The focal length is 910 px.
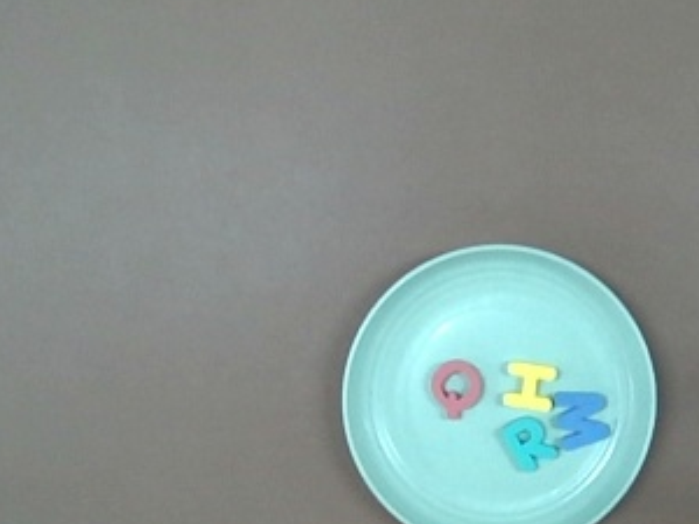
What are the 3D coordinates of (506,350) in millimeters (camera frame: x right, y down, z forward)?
(103, 58, 581)

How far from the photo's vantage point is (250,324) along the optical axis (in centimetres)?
61.4

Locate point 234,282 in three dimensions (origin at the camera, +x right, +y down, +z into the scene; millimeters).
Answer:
(-75, 16, 616)

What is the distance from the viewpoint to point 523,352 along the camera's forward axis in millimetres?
579

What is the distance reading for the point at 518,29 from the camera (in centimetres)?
59.0

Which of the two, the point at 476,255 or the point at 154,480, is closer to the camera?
the point at 476,255

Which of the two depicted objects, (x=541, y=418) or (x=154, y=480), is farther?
(x=154, y=480)

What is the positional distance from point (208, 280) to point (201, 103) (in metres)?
0.11

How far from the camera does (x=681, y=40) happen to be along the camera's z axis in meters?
0.57

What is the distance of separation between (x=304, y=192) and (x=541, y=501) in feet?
0.84

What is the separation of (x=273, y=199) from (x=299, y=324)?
0.08 meters

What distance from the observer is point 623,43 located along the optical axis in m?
0.58

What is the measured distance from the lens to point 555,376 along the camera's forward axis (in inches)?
22.56

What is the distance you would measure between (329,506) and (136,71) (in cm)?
31.2

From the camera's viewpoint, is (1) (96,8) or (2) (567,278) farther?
(1) (96,8)

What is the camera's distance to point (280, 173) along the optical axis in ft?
2.01

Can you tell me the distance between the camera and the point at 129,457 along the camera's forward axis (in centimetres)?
62.5

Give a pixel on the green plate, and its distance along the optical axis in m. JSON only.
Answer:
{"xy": [415, 455], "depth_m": 0.588}
